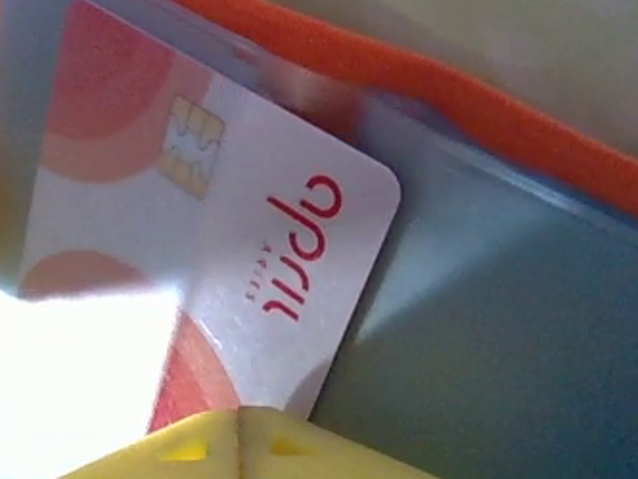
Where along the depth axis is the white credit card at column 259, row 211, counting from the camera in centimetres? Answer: 9.6
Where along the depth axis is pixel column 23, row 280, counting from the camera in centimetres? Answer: 13.0
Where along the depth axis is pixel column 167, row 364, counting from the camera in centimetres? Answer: 11.5
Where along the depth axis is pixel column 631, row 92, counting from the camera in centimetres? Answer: 7.6
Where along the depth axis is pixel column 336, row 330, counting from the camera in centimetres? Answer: 9.6
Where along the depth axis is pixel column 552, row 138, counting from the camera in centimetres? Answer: 7.8
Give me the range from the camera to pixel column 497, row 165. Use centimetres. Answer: 8.0
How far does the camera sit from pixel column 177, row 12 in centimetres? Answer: 9.5
